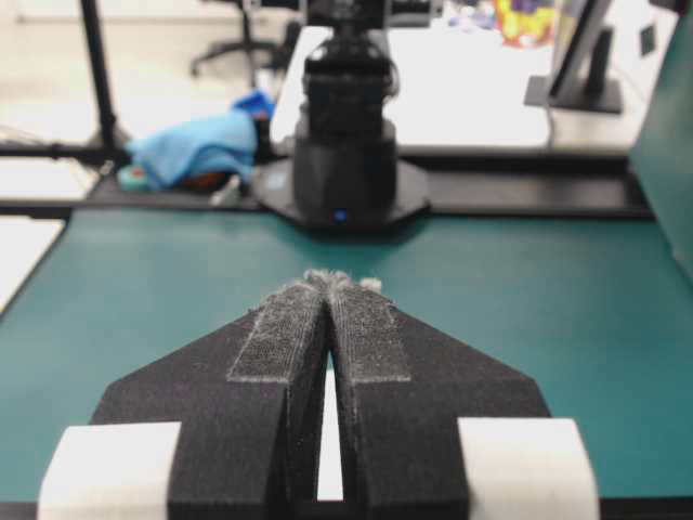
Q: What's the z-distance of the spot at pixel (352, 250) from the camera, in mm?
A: 758 mm
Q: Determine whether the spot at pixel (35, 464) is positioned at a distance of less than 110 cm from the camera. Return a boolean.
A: True
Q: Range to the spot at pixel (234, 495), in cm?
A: 7.7 cm
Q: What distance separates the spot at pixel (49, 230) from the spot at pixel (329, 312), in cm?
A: 73.9 cm
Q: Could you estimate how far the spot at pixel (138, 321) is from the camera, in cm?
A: 64.2 cm
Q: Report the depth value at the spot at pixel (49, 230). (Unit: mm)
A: 794 mm
